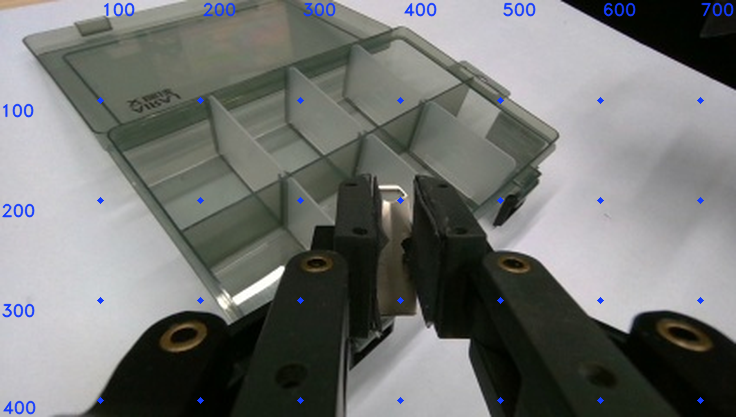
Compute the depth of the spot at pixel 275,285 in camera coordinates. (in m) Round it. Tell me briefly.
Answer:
Maybe 0.18m.
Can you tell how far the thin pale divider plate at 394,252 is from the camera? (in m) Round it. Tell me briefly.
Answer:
0.10m, roughly.
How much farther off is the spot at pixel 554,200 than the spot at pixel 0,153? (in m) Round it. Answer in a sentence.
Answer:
The spot at pixel 554,200 is 0.05m farther back.
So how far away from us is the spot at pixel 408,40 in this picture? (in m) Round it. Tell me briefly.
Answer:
0.26m, roughly.
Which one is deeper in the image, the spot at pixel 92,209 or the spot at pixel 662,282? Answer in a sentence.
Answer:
The farther one is the spot at pixel 662,282.
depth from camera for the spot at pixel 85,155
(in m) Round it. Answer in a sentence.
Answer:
Its depth is about 0.20m.
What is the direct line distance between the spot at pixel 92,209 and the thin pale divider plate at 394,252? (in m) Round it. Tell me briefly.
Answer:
Straight line: 0.17m.
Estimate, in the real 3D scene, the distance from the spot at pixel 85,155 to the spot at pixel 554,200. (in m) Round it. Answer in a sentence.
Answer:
The distance is about 0.28m.
